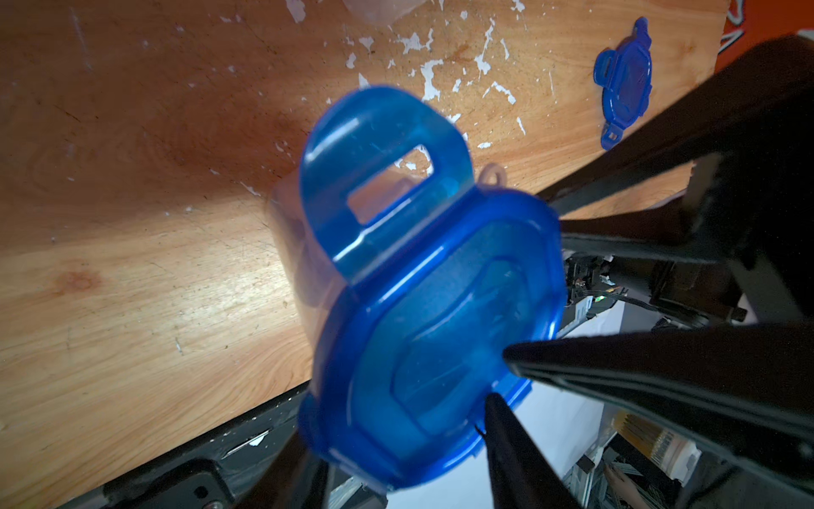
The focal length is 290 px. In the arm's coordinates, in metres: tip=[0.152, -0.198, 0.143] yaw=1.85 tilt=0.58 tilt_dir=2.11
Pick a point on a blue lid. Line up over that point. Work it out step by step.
Blue lid: pixel (623, 69)
Going straight down, the gripper lands at: (313, 269)
Offset right in the image ~ 0.340 m
Offset up in the image ~ 0.148 m
Image right, in the arm's axes = (cos(yaw), sin(yaw)) = (cos(1.85), sin(1.85)) = (-0.276, 0.961)
Image up, in the arm's axes = (-sin(yaw), cos(yaw)) = (-0.961, -0.276)
Move = offset right * image right + offset up * image up = 0.340 * (-0.276, 0.961) + 0.148 * (-0.961, -0.276) = (-0.236, 0.286) m
New position = tip + move = (0.152, -0.198) + (-0.236, 0.286) = (-0.084, 0.088) m
Length of the move = sqrt((-0.236)**2 + 0.286**2) = 0.371 m
Already lined up (within 0.02 m)? 0.371 >= 0.02, so no
